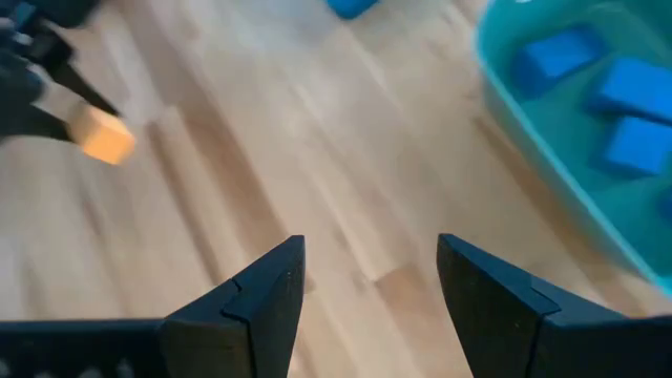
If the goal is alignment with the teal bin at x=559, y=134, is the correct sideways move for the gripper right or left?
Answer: right
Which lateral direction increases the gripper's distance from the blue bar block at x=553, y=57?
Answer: left
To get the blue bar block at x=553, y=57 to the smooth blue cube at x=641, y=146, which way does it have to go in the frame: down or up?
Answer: down
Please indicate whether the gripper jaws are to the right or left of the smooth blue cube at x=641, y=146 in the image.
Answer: left
